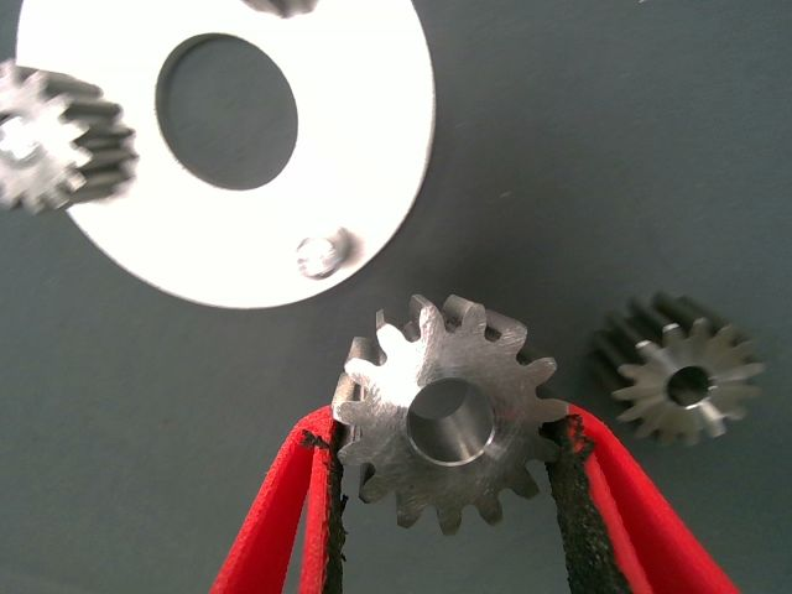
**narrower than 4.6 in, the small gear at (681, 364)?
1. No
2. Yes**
2. Yes

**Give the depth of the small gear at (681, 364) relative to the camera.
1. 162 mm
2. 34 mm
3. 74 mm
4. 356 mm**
1. 162 mm

